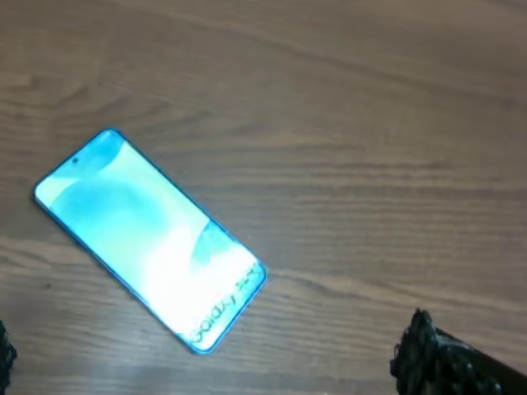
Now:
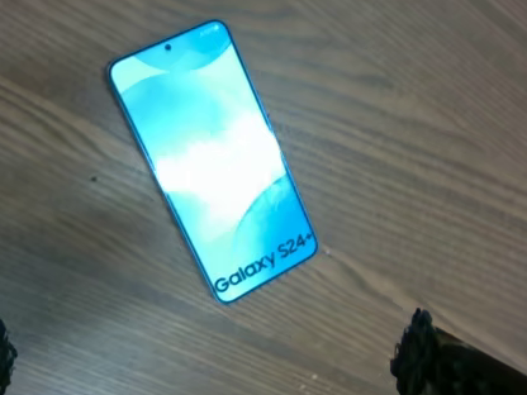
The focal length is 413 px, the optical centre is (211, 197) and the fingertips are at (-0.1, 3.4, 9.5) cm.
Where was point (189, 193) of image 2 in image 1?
[134, 265]
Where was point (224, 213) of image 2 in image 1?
[171, 271]
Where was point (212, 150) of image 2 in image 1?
[136, 223]
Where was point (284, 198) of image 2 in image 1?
[218, 240]
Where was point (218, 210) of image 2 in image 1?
[164, 271]
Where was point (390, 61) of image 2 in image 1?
[256, 112]
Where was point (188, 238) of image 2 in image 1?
[150, 306]
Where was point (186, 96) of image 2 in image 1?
[103, 191]
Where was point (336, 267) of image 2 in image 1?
[293, 284]
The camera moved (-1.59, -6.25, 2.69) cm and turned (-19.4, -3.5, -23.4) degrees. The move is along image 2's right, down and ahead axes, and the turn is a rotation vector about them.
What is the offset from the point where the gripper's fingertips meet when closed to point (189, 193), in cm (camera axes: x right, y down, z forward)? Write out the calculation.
Same point in image 1: (134, 265)
Lens distortion: small
Corrected for the turn = (134, 265) rotated by (19.4, 3.5, 23.4) degrees = (166, 96)
Disparity in y = 96 - 193 = -97 px
Pixels from centre = 96 - 197 = -101 px
Depth = (focal length * move down - pixels from centre * move ahead) / disparity = (413 * (-6.25) - (-101) * 2.69) / (-97) = (-2581.25 - (-271.69)) / (-97) = -2309.56 / (-97) = 23.8 cm
Right of the camera = (x - centre x) * depth / focal length = (189 - 211) * 23.8 / 413 = -1.3 cm
Down from the camera = (y - centre y) * depth / focal length = (193 - 197) * 23.8 / 413 = -0.2 cm
Offset = (right, down, depth) - fingertips = (-1.3, -0.2, 23.8) - (-0.1, 3.4, 9.5) = (-1.2, -3.6, 14.3) cm
Would closing now pinch that exact spot? no
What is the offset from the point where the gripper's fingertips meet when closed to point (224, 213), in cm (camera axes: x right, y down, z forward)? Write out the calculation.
Same point in image 1: (171, 271)
Lens distortion: small
Corrected for the turn = (171, 271) rotated by (19.4, 3.5, 23.4) degrees = (198, 117)
Disparity in y = 117 - 213 = -96 px
Pixels from centre = 117 - 197 = -80 px
Depth = (focal length * move down - pixels from centre * move ahead) / disparity = (413 * (-6.25) - (-80) * 2.69) / (-96) = (-2581.25 - (-215.2)) / (-96) = -2366.05 / (-96) = 24.6 cm
Right of the camera = (x - centre x) * depth / focal length = (224 - 211) * 24.6 / 413 = 0.8 cm
Down from the camera = (y - centre y) * depth / focal length = (213 - 197) * 24.6 / 413 = 1.0 cm
Offset = (right, down, depth) - fingertips = (0.8, 1.0, 24.6) - (-0.1, 3.4, 9.5) = (0.9, -2.4, 15.1) cm
Would closing now pinch that exact spot? no
